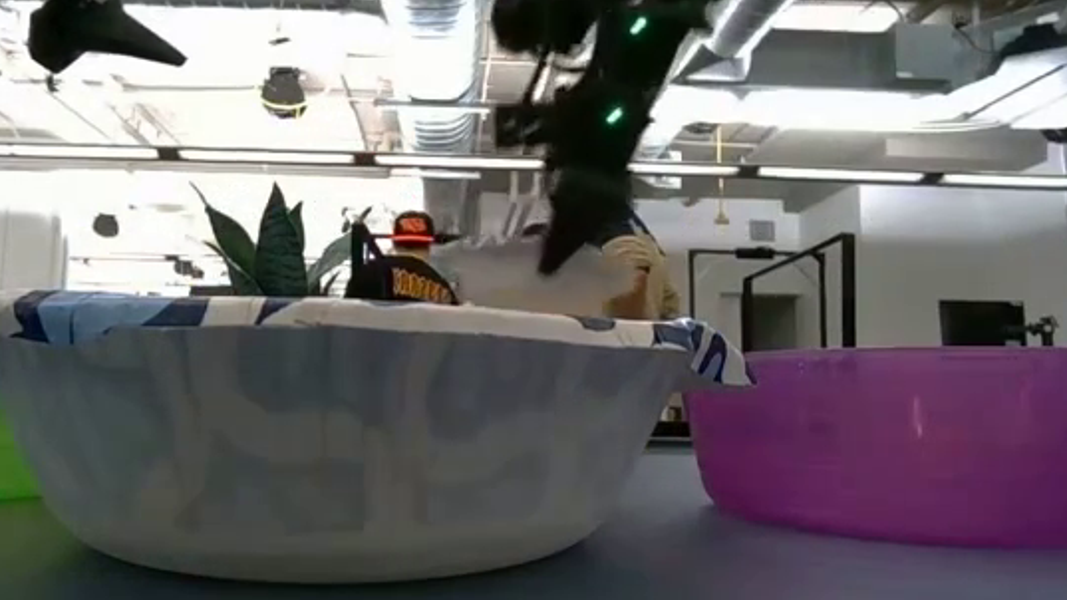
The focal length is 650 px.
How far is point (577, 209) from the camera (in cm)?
42.6
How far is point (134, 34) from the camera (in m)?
0.486
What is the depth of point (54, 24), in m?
0.474
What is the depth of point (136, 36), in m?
0.486
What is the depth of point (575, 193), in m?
0.422
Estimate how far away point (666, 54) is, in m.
0.448
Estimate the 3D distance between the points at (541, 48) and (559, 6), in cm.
3.3
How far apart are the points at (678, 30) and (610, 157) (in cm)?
9.3
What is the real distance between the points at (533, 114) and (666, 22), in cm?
10.5
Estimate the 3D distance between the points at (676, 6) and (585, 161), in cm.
11.4
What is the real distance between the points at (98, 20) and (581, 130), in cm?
36.4
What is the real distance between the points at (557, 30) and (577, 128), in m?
0.068
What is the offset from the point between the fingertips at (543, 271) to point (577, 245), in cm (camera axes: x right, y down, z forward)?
2.3, -1.7, -2.9
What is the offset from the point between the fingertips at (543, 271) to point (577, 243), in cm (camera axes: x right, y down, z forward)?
2.3, -1.9, -3.0
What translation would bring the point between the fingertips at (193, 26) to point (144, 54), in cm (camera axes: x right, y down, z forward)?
-4.1, 1.6, 1.0
